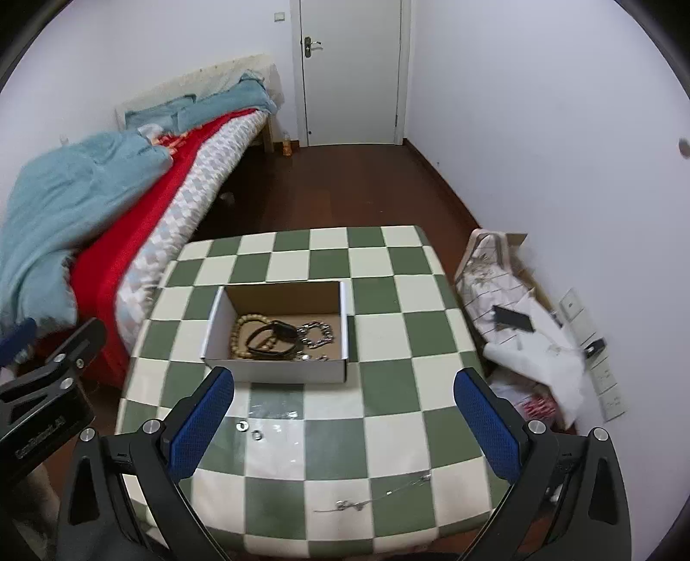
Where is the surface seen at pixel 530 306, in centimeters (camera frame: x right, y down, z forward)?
(61.5, 4.2, 71.7)

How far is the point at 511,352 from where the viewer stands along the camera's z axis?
0.591 m

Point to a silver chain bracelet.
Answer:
[319, 334]

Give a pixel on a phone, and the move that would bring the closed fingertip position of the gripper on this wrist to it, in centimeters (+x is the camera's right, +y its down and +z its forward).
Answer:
[512,322], offset (49.9, 4.8, 53.9)

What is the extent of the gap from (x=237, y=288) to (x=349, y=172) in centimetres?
159.8

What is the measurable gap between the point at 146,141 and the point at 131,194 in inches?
13.44

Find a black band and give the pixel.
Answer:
(276, 334)

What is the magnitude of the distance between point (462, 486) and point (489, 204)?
1187 mm

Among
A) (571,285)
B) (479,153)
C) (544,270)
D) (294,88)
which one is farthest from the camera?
(294,88)

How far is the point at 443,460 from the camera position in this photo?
0.865ft

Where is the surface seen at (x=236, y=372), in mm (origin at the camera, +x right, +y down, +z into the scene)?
(-136, 100, 309)

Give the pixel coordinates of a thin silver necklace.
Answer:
(388, 493)

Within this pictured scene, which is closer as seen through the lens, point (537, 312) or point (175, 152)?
point (537, 312)

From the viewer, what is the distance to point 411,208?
141.9 cm

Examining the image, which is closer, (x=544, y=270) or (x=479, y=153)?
(x=544, y=270)

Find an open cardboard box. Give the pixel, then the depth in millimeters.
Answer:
(276,362), 286 millimeters

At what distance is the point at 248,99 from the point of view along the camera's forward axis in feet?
4.643

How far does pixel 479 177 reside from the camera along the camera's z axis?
110.7 cm

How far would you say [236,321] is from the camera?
1.304 feet

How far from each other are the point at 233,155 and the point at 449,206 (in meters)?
1.221

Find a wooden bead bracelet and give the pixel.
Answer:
[242, 327]

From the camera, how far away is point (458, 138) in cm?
122.3

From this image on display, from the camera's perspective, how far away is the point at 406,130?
6.599 ft
